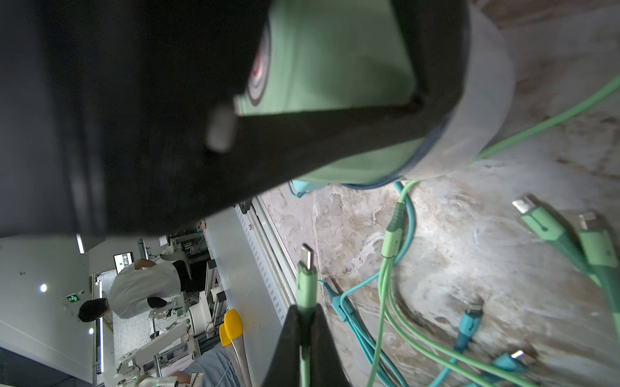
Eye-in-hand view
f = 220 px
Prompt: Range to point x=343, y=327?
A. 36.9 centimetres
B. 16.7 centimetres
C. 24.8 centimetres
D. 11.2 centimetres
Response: C

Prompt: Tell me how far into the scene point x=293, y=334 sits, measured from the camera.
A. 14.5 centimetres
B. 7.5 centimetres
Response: B

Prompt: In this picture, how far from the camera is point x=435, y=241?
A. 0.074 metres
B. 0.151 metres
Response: B

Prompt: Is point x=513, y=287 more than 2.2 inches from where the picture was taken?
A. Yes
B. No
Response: A

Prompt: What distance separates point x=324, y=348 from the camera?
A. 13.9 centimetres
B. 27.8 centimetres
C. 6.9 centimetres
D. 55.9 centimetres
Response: C

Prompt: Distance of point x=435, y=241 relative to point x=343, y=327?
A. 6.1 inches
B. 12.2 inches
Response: A

